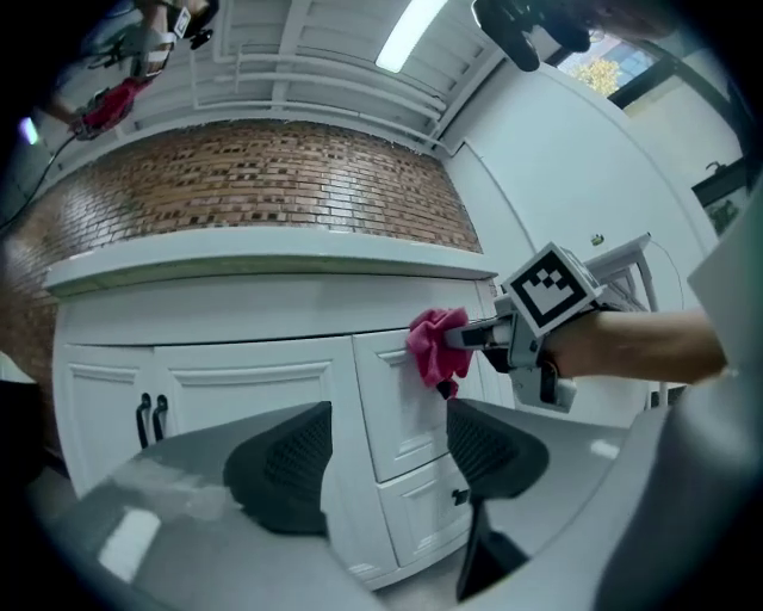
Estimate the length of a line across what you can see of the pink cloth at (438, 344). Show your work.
Physical span ≈ 10.7 cm
Opposite edges: (437, 309), (440, 382)
Span in pixels = √((440 - 437)² + (382 - 309)²) = 73 px
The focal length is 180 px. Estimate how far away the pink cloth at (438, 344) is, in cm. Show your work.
Distance = focal length · physical span / span in pixels = 180 · 10.7 / 73 = 26.4 cm
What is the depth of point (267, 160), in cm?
80.5
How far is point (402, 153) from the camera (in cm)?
133.5
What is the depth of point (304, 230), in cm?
22.8
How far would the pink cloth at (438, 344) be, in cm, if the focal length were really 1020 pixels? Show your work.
Distance = focal length · physical span / span in pixels = 1020 · 10.7 / 73 = 149.5 cm
